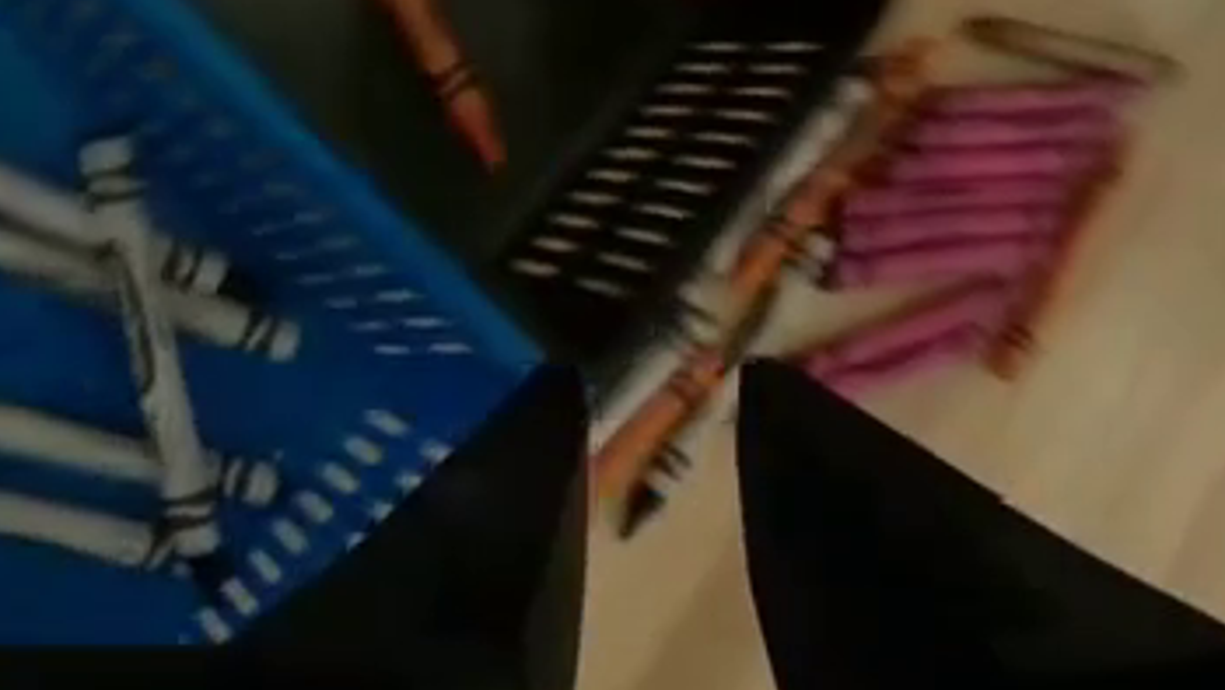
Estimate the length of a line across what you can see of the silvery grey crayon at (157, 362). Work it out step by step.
Real span ≈ 7.8 cm
Edge pixels: (106, 137), (202, 553)
Span in pixels = √((202 - 106)² + (553 - 137)²) = 427 px
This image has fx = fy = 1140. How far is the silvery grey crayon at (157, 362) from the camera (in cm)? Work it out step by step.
Depth = focal length × real span / span in pixels = 1140 × 7.8 / 427 = 20.8 cm
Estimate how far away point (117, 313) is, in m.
0.210
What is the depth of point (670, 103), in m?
0.254
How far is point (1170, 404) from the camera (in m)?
0.361
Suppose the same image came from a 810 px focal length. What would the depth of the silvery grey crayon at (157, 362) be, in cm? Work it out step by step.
Depth = focal length × real span / span in pixels = 810 × 7.8 / 427 = 14.8 cm
